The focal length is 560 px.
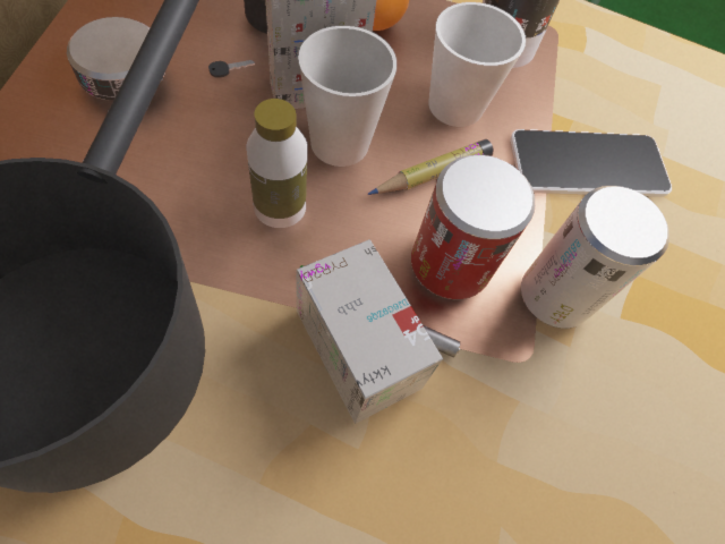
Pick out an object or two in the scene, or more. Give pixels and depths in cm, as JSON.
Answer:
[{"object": "bottle", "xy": [278, 164], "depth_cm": 42.4}, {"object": "key", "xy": [225, 68], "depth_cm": 57.8}, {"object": "cup", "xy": [344, 71], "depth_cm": 51.2}, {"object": "box", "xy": [364, 330], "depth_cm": 38.2}]

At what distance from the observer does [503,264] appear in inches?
19.88

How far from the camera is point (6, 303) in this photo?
43.7 centimetres

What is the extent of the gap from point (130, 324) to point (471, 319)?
0.278 meters

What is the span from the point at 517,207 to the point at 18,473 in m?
0.349

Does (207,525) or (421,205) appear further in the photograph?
(421,205)

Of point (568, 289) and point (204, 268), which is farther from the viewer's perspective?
point (204, 268)

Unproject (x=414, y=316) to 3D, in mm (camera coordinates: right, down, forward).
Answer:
(36, 31, 390)

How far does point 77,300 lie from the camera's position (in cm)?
44.4

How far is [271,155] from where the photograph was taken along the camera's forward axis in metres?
0.419

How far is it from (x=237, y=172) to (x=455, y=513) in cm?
34.6

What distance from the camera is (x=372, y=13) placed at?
0.485 m

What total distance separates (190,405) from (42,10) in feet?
2.096

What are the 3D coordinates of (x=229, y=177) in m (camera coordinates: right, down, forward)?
(-0.124, -0.088, 0.519)

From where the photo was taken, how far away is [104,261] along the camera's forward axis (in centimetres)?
46.2

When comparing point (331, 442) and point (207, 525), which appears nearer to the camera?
point (207, 525)

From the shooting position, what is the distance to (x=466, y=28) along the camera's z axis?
0.547m

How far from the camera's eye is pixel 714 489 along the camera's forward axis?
43.1 cm
